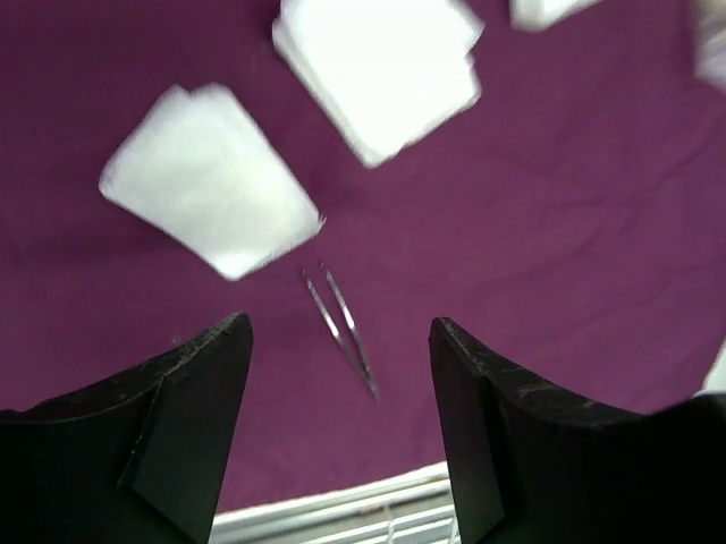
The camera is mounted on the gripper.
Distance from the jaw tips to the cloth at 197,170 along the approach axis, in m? 0.053 m
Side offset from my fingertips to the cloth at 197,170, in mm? 53 mm to the left
